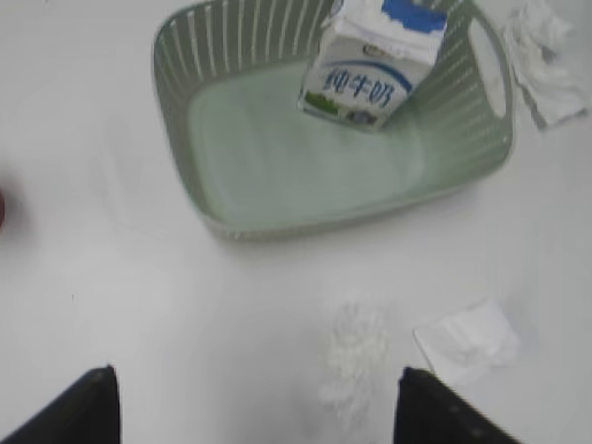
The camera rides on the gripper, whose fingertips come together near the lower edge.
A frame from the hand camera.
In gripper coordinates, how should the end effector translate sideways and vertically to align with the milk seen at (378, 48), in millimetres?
right by 76 mm; up by 70 mm
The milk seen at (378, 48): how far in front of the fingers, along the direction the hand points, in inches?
10.5 in
